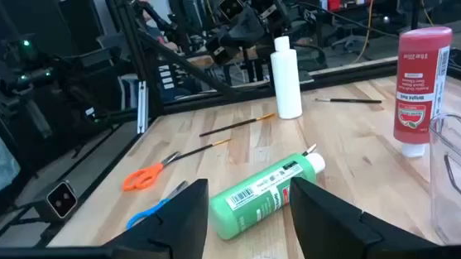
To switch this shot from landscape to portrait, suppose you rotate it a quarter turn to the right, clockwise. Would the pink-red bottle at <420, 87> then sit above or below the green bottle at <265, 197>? below
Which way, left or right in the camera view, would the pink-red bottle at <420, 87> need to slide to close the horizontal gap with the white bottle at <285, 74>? left
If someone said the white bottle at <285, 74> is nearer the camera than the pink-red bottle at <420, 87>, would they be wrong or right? wrong
